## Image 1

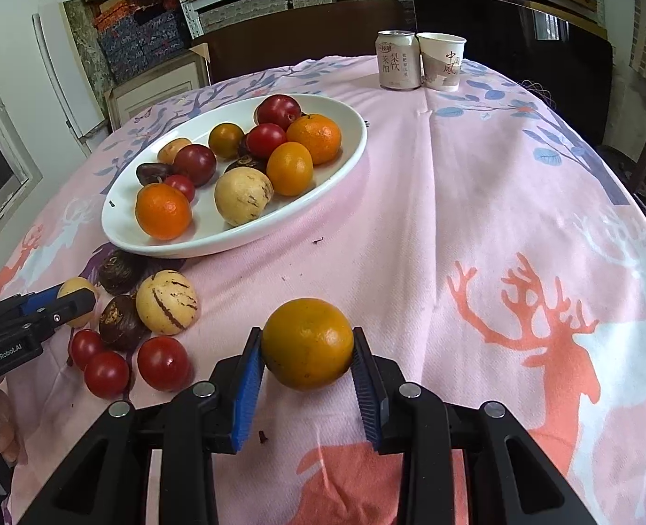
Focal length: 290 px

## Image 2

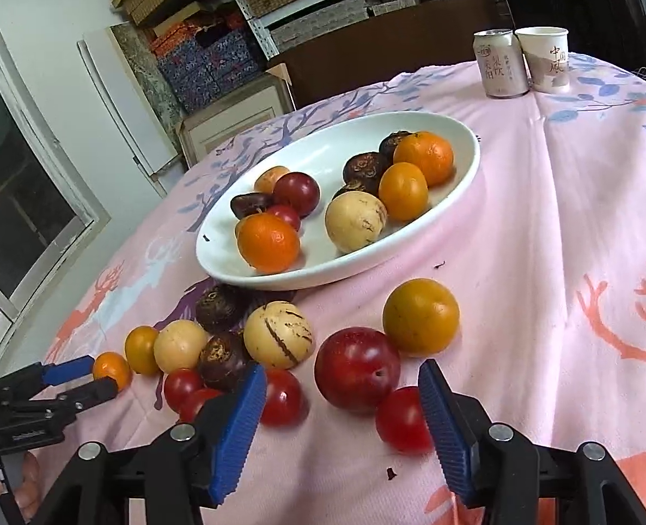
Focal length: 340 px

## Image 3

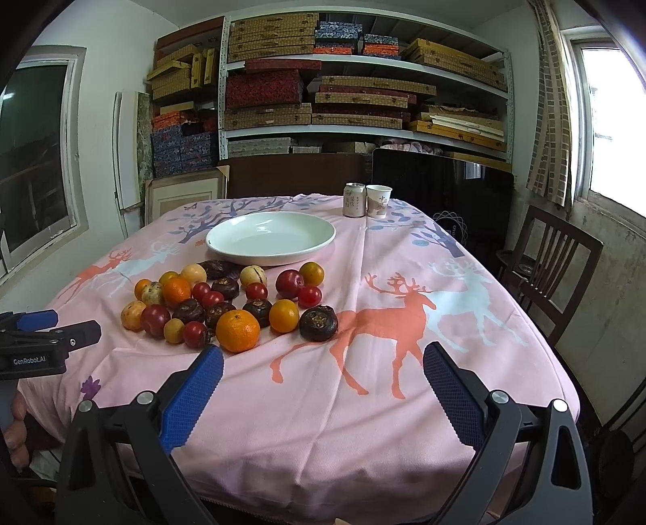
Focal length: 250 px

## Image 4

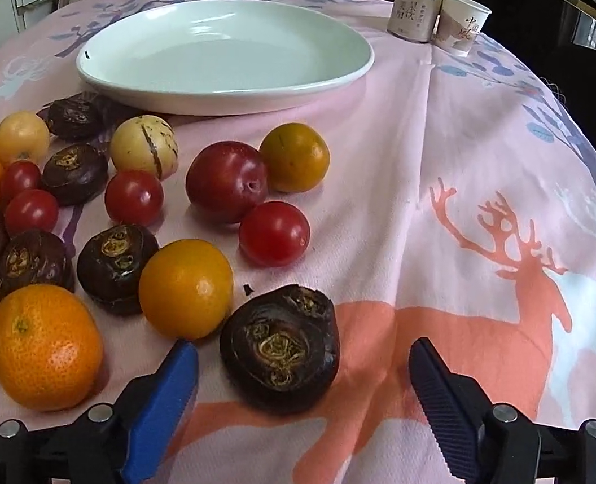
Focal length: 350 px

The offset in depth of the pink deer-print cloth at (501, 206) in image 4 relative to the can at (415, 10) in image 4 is -17.2 cm.
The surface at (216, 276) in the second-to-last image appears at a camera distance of 37.4 cm.
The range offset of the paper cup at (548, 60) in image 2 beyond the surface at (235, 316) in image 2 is 4.8 cm.
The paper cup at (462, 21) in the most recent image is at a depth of 36.2 cm.
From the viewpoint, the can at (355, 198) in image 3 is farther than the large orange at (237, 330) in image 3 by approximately 42.5 cm.
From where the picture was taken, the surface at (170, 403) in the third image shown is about 6.1 cm away.
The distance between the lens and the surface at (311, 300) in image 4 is 12.6 cm.
